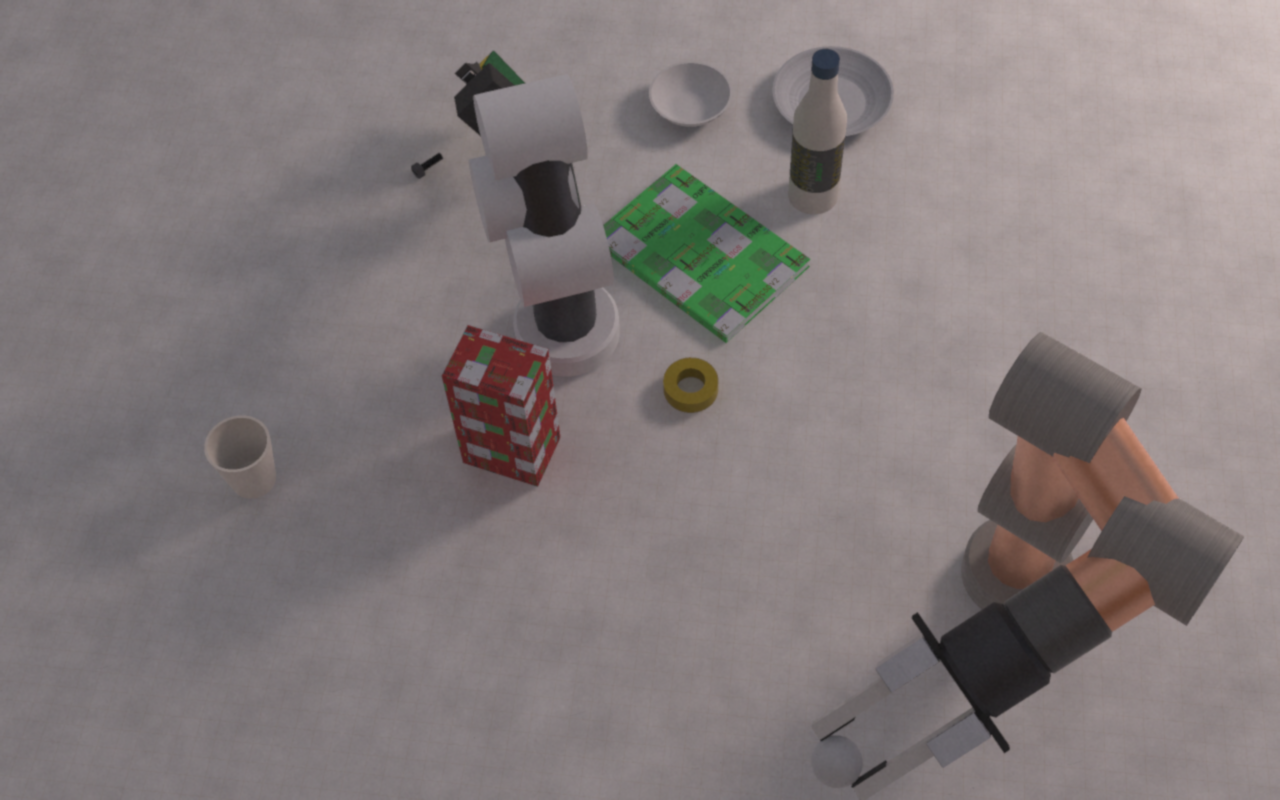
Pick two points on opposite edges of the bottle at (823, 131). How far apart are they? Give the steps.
Actual size: about 5.8 cm
Opposite edges: (793, 129), (845, 133)
Size in the image = sqrt((845 - 793)^2 + (133 - 129)^2) = 52 px
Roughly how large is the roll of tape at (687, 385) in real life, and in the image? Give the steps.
Actual size: about 5.9 cm
Opposite edges: (663, 385), (717, 385)
Size in the image = 717 - 663 = 54 px
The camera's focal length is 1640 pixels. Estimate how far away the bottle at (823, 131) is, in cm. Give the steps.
Distance from the camera = focal length * actual size / size in the image = 1640 * 5.8 / 52 = 182.9 cm
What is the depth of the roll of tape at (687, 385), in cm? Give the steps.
Distance from the camera = focal length * actual size / size in the image = 1640 * 5.9 / 54 = 179.2 cm
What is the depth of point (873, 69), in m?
2.036
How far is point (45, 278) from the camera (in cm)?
192.7
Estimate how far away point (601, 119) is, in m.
2.031
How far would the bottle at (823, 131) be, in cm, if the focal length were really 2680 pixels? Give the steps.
Distance from the camera = focal length * actual size / size in the image = 2680 * 5.8 / 52 = 298.9 cm
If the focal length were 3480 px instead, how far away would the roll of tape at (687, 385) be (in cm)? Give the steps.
Distance from the camera = focal length * actual size / size in the image = 3480 * 5.9 / 54 = 380.2 cm
